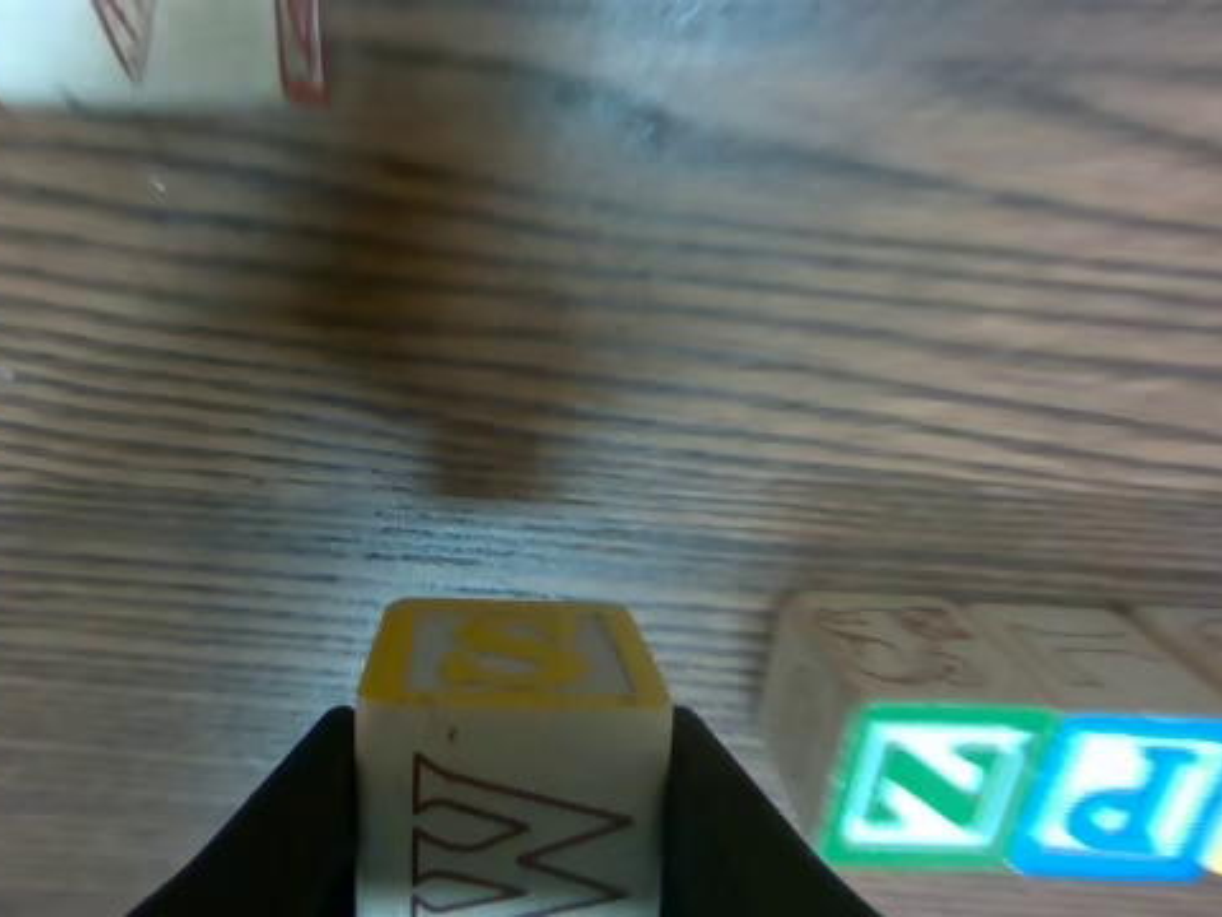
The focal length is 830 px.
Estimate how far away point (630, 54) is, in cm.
10.9
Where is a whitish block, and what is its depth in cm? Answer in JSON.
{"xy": [100, 54], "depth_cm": 8.1}
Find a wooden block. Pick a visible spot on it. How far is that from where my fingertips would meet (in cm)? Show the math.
Where the fingertips would meet: pixel (488, 753), depth ~ 9.5 cm
Wooden block: pixel (512, 699), depth ~ 8.0 cm
Ahead = object depth - fingertip depth = 8.0 - 9.5 = -1.5 cm
Right of the fingertips ~ 0.2 cm
Down from the fingertips ~ -1.1 cm
Total distance = sqrt(ahead**2 + right**2 + down**2) = sqrt((-1.5)**2 + 0.2**2 + (-1.1)**2) = 1.9 cm
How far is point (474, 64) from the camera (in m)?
0.109
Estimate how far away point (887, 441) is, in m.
0.130
